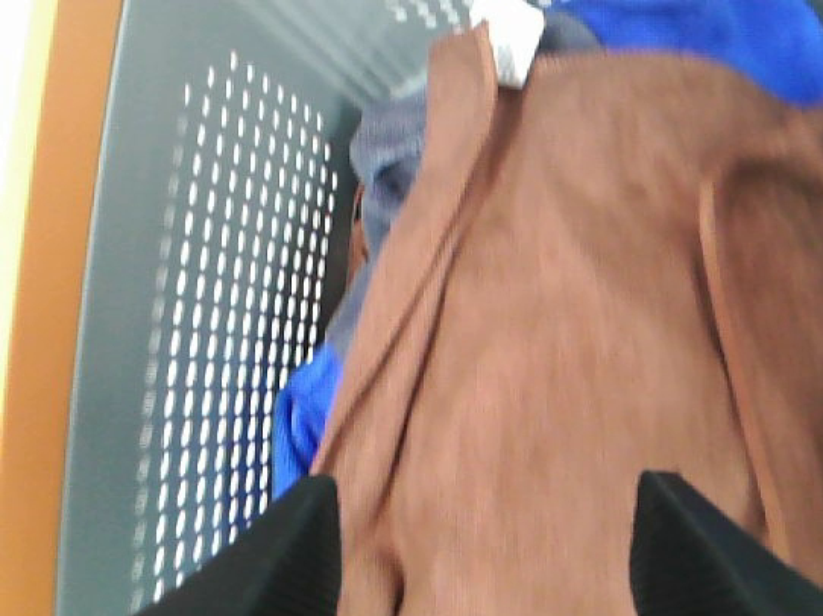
Which is nearer the fingertip pads, the grey perforated basket at <214, 284> or the small white tag?
(A) the grey perforated basket
(B) the small white tag
(A)
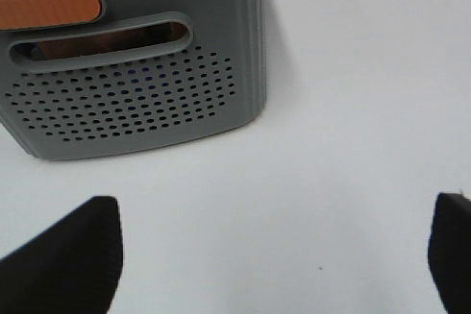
Which is nearer the fingertip pads, the orange handle or the grey perforated basket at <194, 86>?
(A) the grey perforated basket
(B) the orange handle
(B)
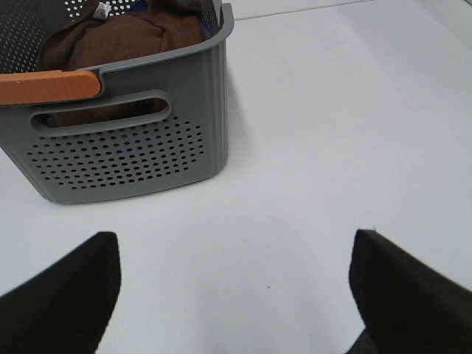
Which is nearer the fingertip pads, the orange strip or the grey perforated basket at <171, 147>?
(A) the grey perforated basket
(B) the orange strip
(B)
